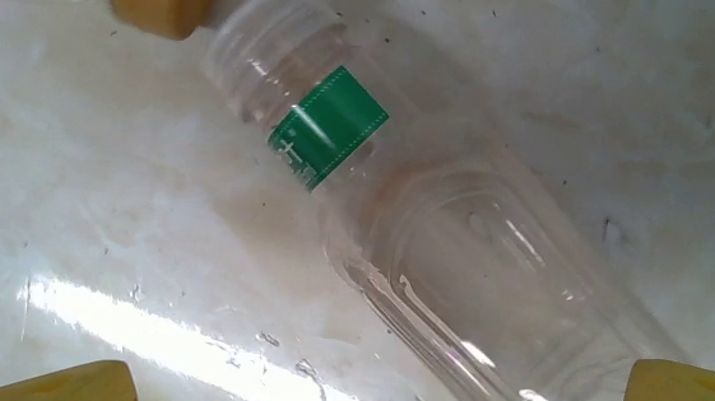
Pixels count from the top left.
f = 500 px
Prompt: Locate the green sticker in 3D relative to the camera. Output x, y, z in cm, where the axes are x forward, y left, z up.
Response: 12.7, 1.2, 1.8

